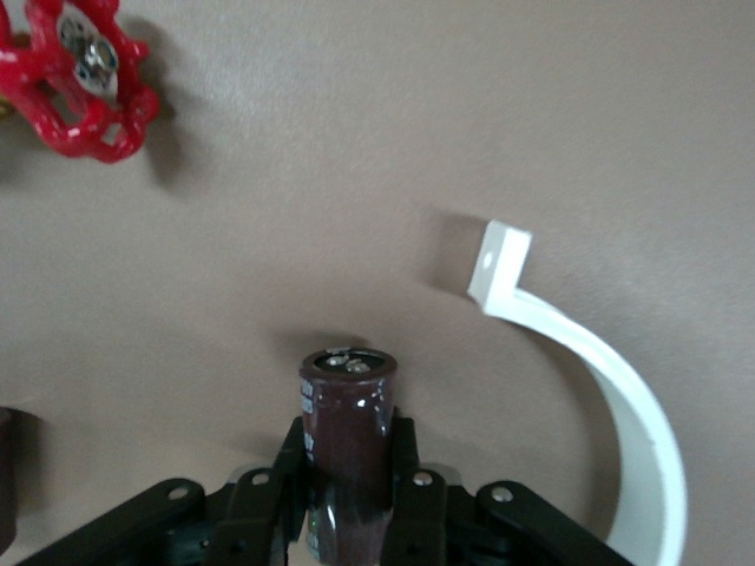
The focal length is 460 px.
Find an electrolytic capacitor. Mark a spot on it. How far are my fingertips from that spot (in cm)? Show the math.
Where the fingertips would meet: pixel (352, 460), depth ≈ 16.4 cm
Electrolytic capacitor: pixel (347, 442), depth ≈ 12.7 cm
Forward = object depth - fingertip depth = 12.7 - 16.4 = -3.7 cm
Right of the fingertips ≈ 0.1 cm
Down from the fingertips ≈ -1.9 cm
Total distance = √(forward² + right² + down²) = √((-3.7)² + 0.1² + (-1.9)²) = 4.2 cm
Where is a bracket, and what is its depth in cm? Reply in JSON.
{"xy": [634, 407], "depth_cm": 13.8}
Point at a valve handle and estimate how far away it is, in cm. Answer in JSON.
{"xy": [78, 71], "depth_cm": 10.8}
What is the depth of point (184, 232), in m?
0.15
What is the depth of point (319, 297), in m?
0.15
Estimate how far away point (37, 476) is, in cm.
16.4
